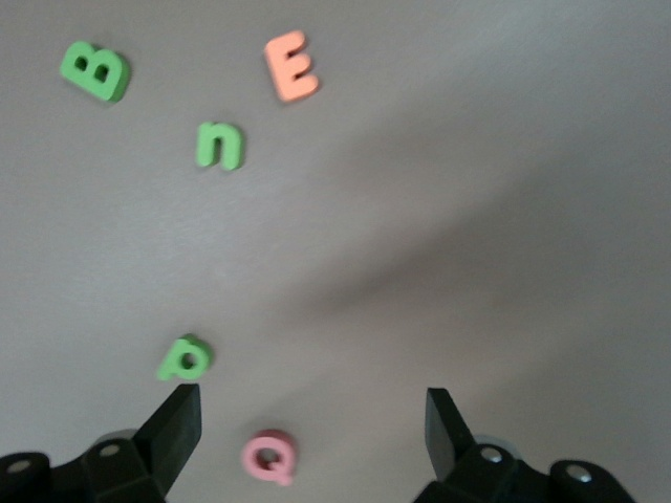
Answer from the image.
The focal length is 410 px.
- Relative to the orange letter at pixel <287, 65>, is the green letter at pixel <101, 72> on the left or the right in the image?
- Left.
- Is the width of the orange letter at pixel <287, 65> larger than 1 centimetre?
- Yes.
